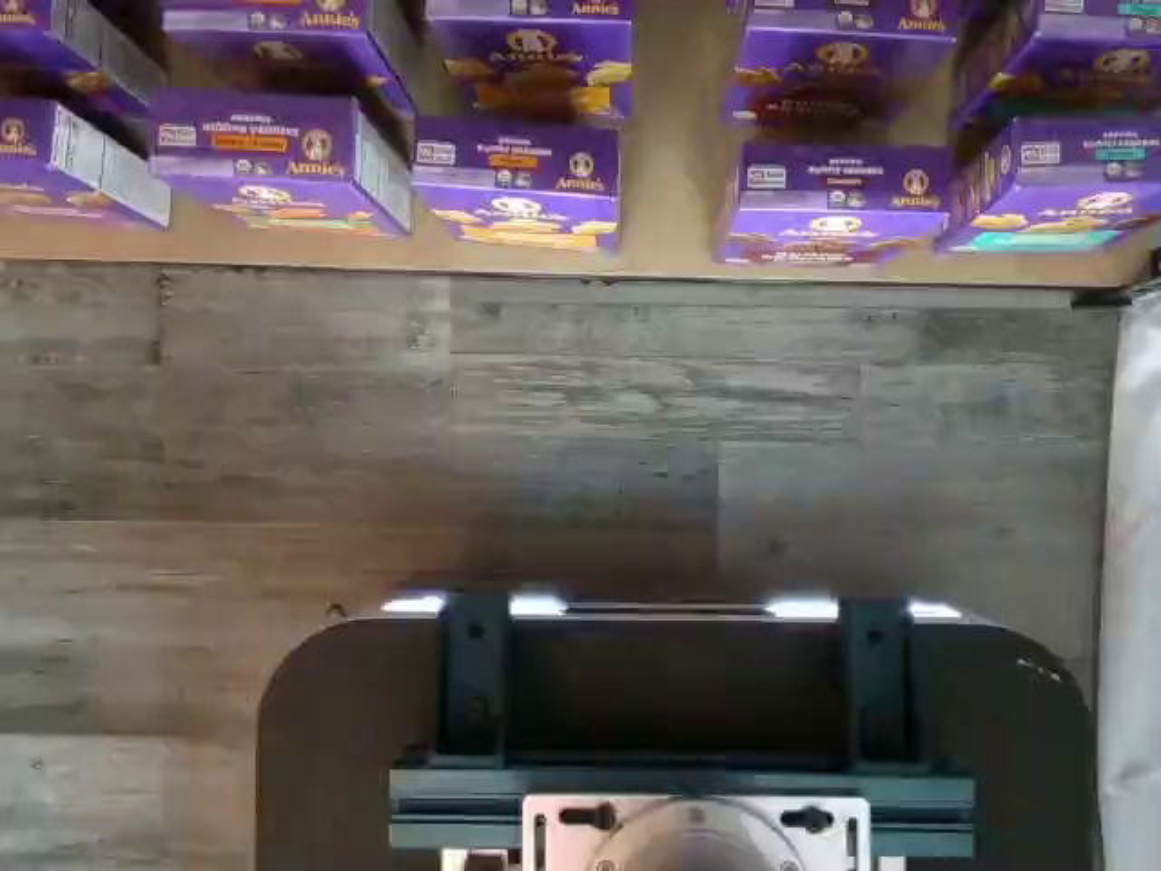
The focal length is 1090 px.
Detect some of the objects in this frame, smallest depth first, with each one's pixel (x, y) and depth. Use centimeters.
- purple snack box: [1043, 184]; 72.7 cm
- purple snack box: [786, 204]; 72.9 cm
- purple snack box: [496, 182]; 73.5 cm
- purple snack box: [263, 160]; 73.9 cm
- purple snack box: [55, 162]; 75.7 cm
- purple snack box: [1036, 55]; 76.0 cm
- purple snack box: [311, 46]; 76.9 cm
- purple snack box: [797, 60]; 77.8 cm
- purple snack box: [62, 49]; 78.6 cm
- purple snack box: [530, 58]; 80.2 cm

